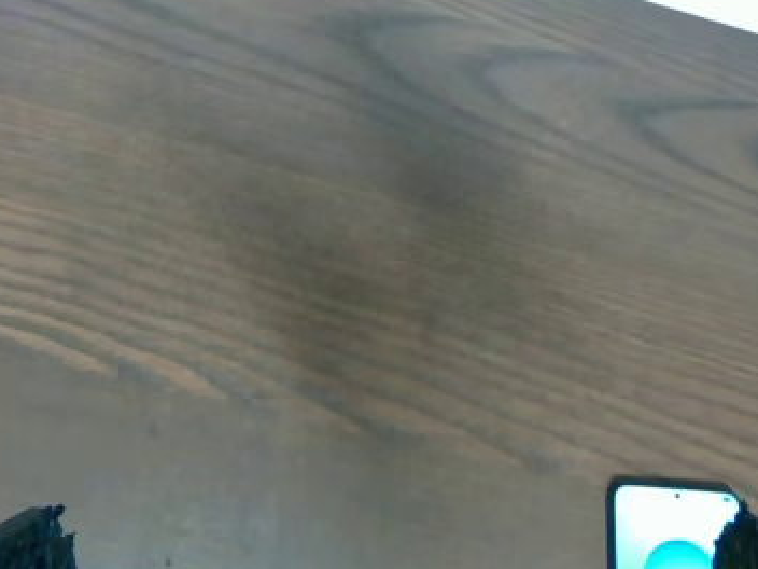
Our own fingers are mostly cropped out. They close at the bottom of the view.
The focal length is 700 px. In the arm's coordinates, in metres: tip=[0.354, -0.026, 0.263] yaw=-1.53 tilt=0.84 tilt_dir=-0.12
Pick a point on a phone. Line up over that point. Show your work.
Phone: pixel (668, 511)
Spot straight below the gripper: (299, 566)
Gap right in the picture ≈ 0.195 m
Gap up in the picture ≈ 0.029 m
Picture right, in the arm's axes = (cos(yaw), sin(yaw)) = (cos(-1.53), sin(-1.53)) = (0.041, -0.999)
Picture up, in the arm's axes = (-sin(yaw), cos(yaw)) = (0.999, 0.041)
Move = gap right × picture right + gap up × picture up = 0.195 × (0.041, -0.999) + 0.029 × (0.999, 0.041) = (0.037, -0.194) m
Goal = tip + move = (0.354, -0.026) + (0.037, -0.194) = (0.391, -0.220) m
Length of the move = √(0.037² + (-0.194)²) = 0.197 m
Lined up before moving (within 0.02 m)? 0.197 ≥ 0.02, so no
